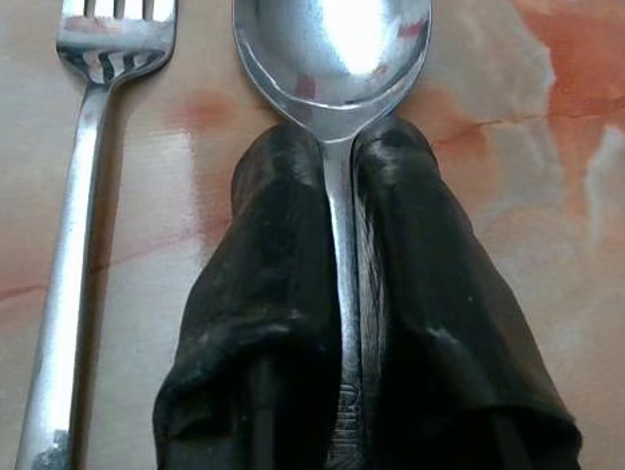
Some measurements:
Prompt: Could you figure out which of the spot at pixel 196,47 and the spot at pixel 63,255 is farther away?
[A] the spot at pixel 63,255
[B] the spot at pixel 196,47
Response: [B] the spot at pixel 196,47

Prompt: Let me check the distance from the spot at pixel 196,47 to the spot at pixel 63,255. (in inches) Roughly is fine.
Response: 2 inches

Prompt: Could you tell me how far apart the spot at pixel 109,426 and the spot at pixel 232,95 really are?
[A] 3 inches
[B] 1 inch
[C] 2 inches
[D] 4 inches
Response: [A] 3 inches

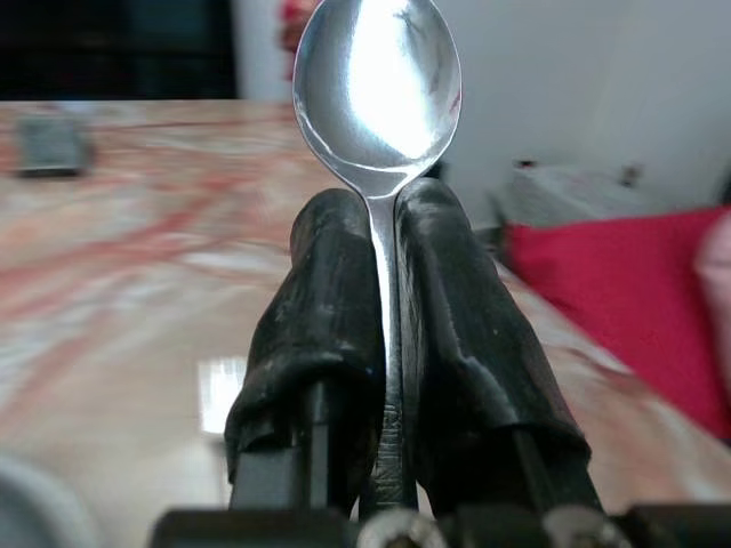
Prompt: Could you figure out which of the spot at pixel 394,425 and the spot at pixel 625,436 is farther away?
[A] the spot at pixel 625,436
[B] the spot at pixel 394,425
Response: [A] the spot at pixel 625,436

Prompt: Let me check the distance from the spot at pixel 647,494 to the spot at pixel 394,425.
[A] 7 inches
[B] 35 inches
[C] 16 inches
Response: [A] 7 inches

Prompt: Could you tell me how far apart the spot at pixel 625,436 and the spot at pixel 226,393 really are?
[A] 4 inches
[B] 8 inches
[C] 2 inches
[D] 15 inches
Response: [B] 8 inches

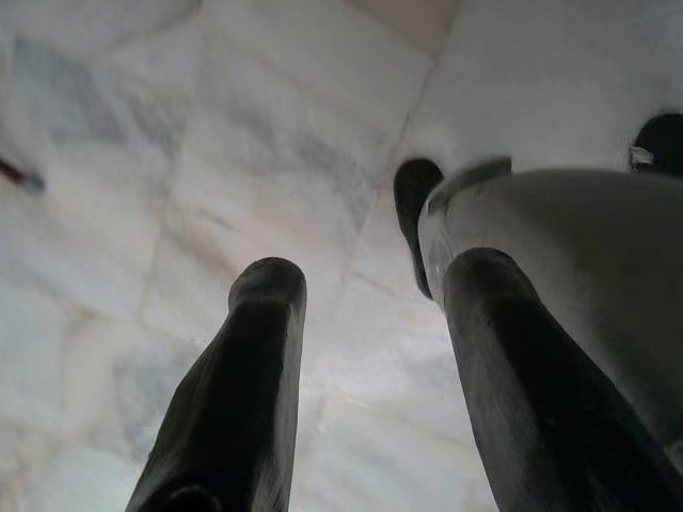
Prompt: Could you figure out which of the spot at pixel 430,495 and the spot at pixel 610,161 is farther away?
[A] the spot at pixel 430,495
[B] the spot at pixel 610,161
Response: [A] the spot at pixel 430,495

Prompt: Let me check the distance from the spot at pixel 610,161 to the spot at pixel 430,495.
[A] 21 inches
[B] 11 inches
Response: [A] 21 inches

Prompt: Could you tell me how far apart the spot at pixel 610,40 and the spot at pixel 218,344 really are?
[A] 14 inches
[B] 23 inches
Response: [B] 23 inches

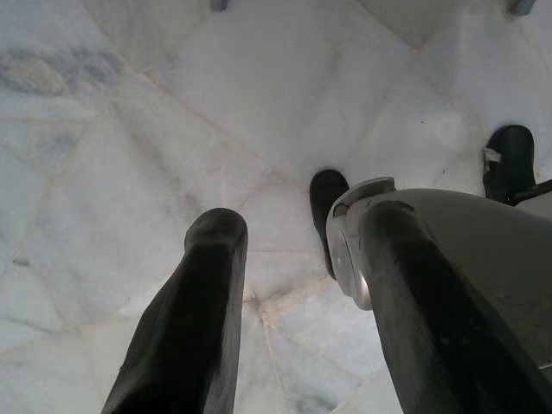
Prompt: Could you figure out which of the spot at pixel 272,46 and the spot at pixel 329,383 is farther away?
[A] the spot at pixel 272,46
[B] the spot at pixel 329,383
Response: [B] the spot at pixel 329,383

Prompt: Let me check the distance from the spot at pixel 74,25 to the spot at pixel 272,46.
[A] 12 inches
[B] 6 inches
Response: [A] 12 inches

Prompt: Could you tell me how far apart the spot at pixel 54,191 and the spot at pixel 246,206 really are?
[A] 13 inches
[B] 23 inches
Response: [A] 13 inches

